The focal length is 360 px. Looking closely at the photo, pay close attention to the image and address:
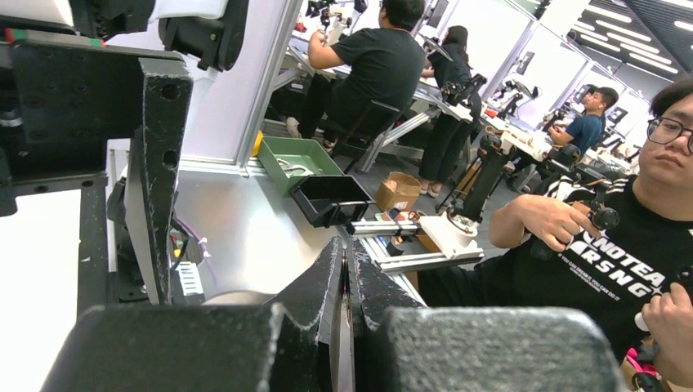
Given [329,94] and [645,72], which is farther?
[645,72]

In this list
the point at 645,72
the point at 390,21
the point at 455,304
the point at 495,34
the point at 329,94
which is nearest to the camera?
the point at 455,304

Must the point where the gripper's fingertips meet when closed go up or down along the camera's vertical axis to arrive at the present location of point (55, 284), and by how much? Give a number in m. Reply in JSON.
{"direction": "down", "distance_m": 0.100}

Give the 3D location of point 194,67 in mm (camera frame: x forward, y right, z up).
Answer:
(468, -208, 176)

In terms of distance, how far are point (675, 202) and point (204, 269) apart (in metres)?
0.914

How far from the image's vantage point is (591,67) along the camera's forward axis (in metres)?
3.879

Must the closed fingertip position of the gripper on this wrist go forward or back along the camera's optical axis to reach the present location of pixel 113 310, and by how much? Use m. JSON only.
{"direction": "back", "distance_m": 0.116}

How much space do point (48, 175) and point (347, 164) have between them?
7.134 feet

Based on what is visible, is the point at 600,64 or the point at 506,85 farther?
the point at 600,64

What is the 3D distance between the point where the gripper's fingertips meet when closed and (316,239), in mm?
668

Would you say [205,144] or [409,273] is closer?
[205,144]

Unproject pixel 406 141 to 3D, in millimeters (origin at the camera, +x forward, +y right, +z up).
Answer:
(3454, 542, 563)

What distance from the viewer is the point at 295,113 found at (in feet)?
7.869

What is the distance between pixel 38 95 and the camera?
0.473 feet

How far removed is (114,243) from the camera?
1.901 feet

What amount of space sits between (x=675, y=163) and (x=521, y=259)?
15.12 inches

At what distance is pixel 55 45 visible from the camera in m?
0.135

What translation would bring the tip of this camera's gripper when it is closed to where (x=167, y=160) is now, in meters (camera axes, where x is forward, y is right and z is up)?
(0.028, -0.090, 0.038)

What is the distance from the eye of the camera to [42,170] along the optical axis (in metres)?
0.174

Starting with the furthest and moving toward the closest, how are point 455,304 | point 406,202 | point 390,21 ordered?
point 406,202 → point 390,21 → point 455,304

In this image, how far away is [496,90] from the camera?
3.549 metres

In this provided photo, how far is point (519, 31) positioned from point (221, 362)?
3.961m

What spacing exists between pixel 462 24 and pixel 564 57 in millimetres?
1400

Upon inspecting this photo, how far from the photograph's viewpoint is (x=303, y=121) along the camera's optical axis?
2313 millimetres

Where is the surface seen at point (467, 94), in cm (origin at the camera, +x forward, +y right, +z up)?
(285.0, 94.4, 84.9)

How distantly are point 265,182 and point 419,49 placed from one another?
51.88 inches

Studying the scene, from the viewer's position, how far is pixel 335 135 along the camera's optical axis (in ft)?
7.412
